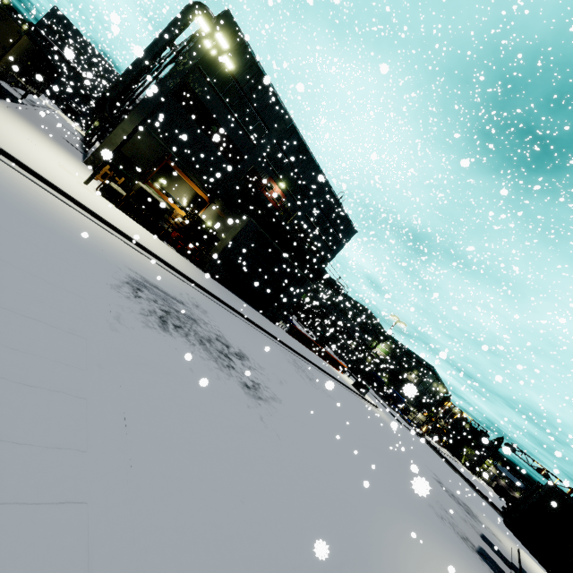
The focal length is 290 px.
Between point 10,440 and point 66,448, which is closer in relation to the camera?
point 10,440

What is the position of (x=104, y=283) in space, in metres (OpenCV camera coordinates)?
(-4.59, -0.08, 7.22)

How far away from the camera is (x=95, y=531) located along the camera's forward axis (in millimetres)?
2676

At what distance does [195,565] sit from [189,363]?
4.38m

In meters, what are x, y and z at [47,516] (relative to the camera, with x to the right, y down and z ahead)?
(-2.09, 2.01, 2.51)

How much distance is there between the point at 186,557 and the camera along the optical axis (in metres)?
3.10

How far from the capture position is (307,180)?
30141 mm

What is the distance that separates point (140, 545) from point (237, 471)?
90.1 inches

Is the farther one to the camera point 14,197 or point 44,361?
point 14,197

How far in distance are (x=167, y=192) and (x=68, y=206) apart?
14.4 meters

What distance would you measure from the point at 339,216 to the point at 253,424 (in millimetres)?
31042

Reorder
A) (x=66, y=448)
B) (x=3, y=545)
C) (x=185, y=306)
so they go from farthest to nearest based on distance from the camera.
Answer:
1. (x=185, y=306)
2. (x=66, y=448)
3. (x=3, y=545)

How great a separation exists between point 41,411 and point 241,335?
10.5 m

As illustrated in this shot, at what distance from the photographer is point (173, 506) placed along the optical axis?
11.5 feet

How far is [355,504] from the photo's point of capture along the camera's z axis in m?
7.51

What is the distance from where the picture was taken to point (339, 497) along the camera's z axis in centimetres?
715

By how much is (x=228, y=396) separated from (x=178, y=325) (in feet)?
9.16

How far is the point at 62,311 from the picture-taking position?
5.05m

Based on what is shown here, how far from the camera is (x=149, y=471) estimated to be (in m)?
3.65

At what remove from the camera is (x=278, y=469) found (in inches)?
239

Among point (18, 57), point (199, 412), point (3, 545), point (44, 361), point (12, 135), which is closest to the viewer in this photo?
point (3, 545)

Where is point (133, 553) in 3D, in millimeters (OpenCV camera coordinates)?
(-1469, 2573, 2758)

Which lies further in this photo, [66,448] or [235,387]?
[235,387]
